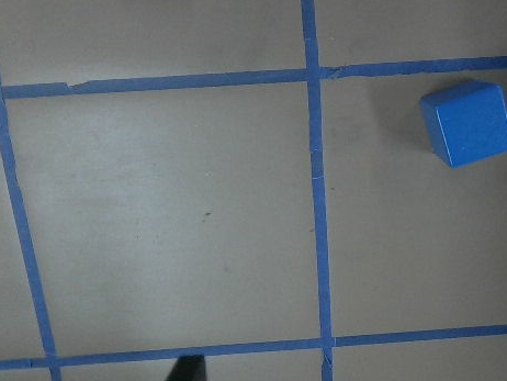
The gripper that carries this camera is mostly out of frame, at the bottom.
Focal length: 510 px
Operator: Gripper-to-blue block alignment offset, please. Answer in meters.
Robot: Right: 0.092 m and up: 0.073 m.
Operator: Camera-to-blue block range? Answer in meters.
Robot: About 0.363 m.
